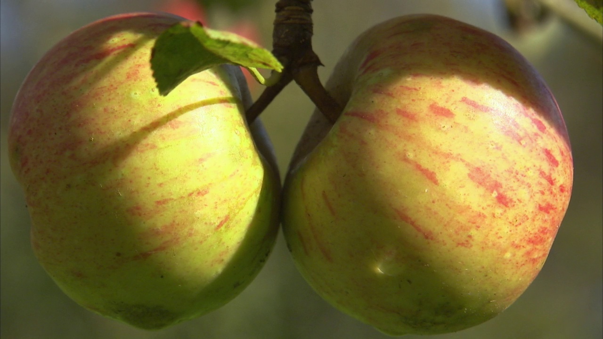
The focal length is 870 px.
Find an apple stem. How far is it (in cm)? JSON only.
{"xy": [266, 98], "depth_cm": 23.2}
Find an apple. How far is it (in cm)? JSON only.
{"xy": [428, 178], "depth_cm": 19.4}
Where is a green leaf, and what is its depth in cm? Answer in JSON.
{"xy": [204, 53], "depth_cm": 18.1}
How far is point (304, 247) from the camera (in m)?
0.22
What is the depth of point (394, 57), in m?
0.21
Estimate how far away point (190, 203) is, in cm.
20.0
